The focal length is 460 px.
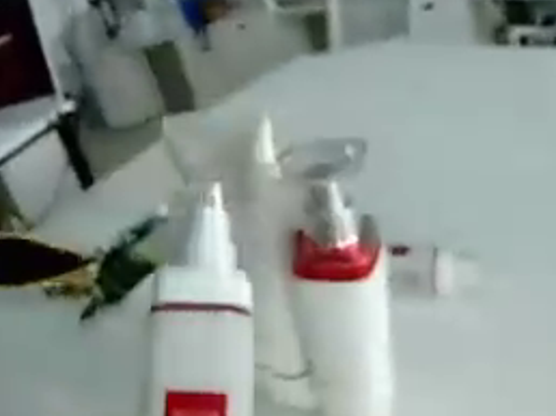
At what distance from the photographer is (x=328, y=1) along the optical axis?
1.659m

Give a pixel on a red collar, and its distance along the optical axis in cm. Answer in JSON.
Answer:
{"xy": [339, 261], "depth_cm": 18.9}

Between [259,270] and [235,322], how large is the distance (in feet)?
0.357

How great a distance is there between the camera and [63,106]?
2.249 feet

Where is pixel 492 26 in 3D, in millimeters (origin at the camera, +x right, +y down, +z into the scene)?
(1226, -992, 2207)

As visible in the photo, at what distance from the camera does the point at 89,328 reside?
37.9cm

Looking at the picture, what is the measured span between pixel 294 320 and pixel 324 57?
1.065 metres

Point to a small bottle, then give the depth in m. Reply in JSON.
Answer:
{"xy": [427, 266], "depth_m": 0.325}

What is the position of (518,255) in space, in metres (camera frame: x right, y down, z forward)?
(0.204, 0.037, 0.346)

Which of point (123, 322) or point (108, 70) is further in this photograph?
point (108, 70)

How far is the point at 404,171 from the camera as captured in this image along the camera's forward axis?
0.515 m

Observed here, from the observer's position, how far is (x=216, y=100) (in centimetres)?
307.9

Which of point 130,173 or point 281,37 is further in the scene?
point 281,37

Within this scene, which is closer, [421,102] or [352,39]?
[421,102]

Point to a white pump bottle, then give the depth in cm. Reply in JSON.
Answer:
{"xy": [195, 356], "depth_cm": 10.6}

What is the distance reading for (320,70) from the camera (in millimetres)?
1033

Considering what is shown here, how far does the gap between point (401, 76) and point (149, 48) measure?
9.893 feet

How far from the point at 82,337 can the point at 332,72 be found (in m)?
0.818

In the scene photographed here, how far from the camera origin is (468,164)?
19.55 inches

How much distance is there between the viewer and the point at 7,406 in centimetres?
30.2

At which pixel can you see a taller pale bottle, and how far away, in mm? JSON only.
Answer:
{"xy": [268, 253], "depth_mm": 216}
